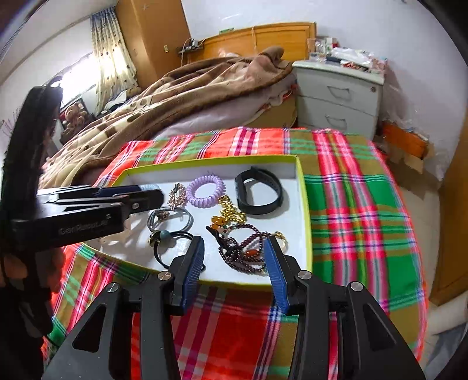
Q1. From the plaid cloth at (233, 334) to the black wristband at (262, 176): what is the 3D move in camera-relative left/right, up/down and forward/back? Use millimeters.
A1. 36 millimetres right, 140 millimetres up, 101 millimetres forward.

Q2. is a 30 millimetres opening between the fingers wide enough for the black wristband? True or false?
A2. False.

